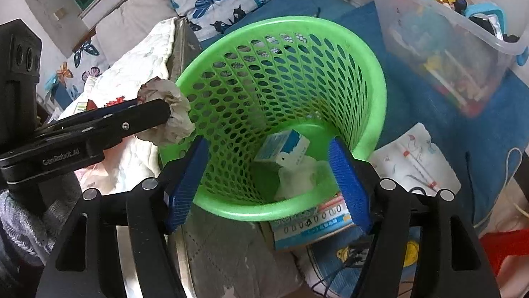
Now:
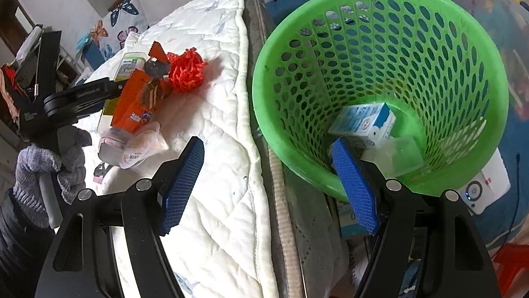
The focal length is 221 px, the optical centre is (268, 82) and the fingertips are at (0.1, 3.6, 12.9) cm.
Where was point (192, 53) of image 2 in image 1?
[120, 101]
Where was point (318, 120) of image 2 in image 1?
[250, 146]
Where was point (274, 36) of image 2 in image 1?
[179, 82]
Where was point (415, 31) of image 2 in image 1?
[312, 57]
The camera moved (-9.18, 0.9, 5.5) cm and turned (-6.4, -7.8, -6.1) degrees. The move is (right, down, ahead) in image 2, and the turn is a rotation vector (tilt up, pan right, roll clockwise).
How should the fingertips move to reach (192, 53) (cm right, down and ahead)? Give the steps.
In image 1: (120, 101)
Lens distortion: too large to triangulate
Depth ≈ 26.3 cm
Right of the camera ≈ -9.5 cm
Down from the camera ≈ -3.7 cm
Offset = (right, down, depth) − fingertips = (-9.5, -3.7, 26.3) − (0.1, 3.6, 12.9) = (-9.6, -7.3, 13.4) cm
Is that point where the fingertips would close? no
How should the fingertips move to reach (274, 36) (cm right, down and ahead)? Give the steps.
In image 1: (179, 82)
Lens distortion: too large to triangulate
Depth ≈ 25.8 cm
Right of the camera = (x − centre x) × depth ÷ focal length = (274 − 268) × 25.8 ÷ 221 = 0.7 cm
Down from the camera = (y − centre y) × depth ÷ focal length = (36 − 82) × 25.8 ÷ 221 = -5.4 cm
Offset = (right, down, depth) − fingertips = (0.7, -5.4, 25.8) − (0.1, 3.6, 12.9) = (0.6, -9.0, 12.9) cm
Is that point where the fingertips would close? no
